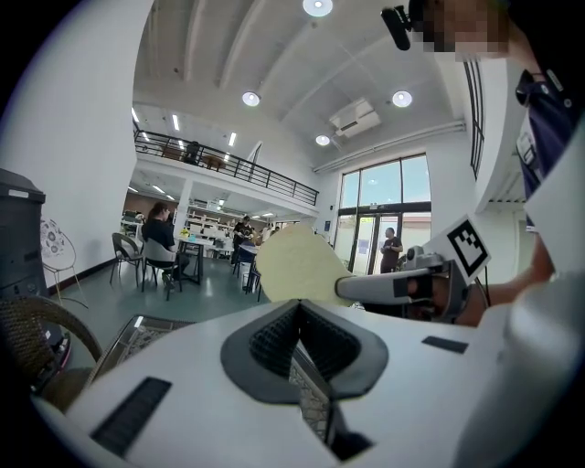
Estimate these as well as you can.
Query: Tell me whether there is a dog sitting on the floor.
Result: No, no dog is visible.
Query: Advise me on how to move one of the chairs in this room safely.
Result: Grip the chair firmly by its frame and lift it clear of the floor, keeping away from people and other furniture.
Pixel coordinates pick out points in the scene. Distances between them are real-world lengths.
Query: How far off is point (306,219) from point (270,124)?
Result: Looks like 461 cm.
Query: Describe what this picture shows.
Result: A wide-angle view from a gripper shows its dark jaws, a pale yellow rounded object beside a device with a black-and-white marker, and people in a bright, high-ceilinged room with a railed upper level.
Query: camera to the point at (297,265) distance pls
Result: Looks like 18 cm.
Query: For the log: distance between the point at (297,265) and point (400,201)?
Result: Around 494 cm, point to point.
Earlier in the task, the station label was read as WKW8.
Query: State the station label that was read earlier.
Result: The station label read earlier was WKW8.
